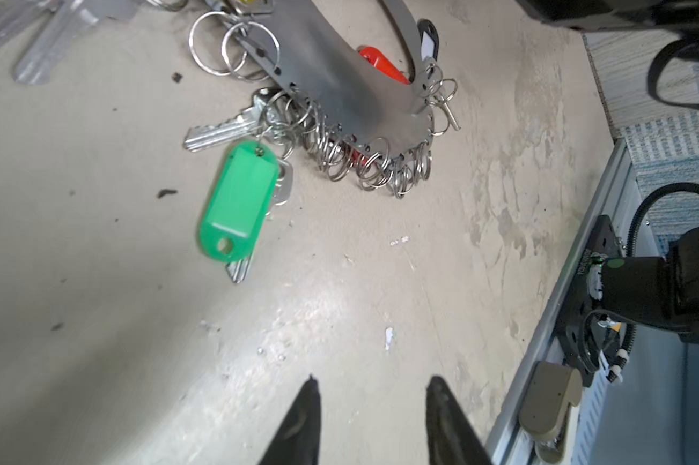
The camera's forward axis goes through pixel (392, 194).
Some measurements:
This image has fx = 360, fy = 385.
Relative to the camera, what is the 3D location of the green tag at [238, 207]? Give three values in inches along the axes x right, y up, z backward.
-2.2, -0.3, -5.8
